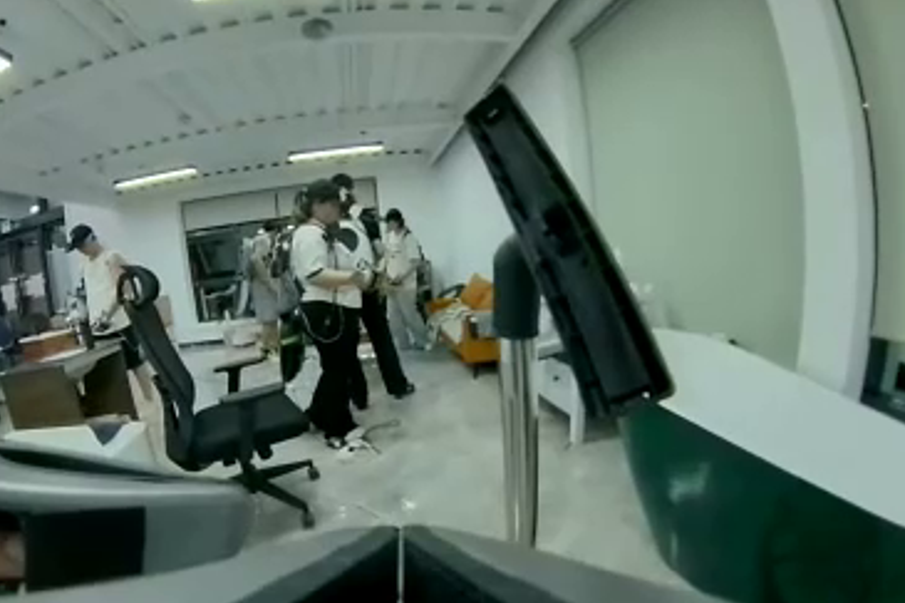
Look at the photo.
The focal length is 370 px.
the nozzle width (real) = 4.9 cm
the wand depth estimate = 30.4 cm
direct distance the nozzle at (569, 266)–the wand at (514, 430) = 14.9 cm
